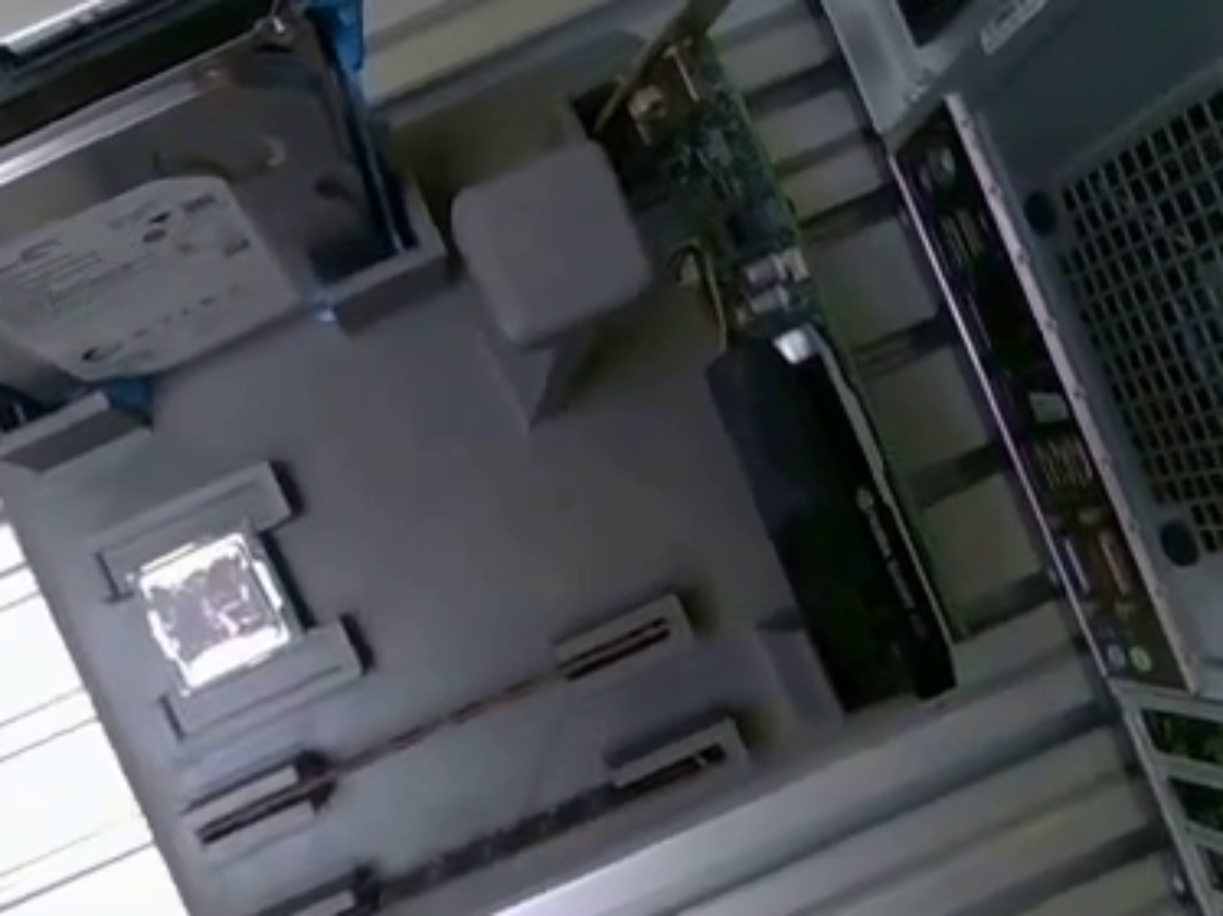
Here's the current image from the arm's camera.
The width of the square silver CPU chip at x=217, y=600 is 37 millimeters.
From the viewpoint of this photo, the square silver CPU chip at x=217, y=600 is 349 millimeters away.
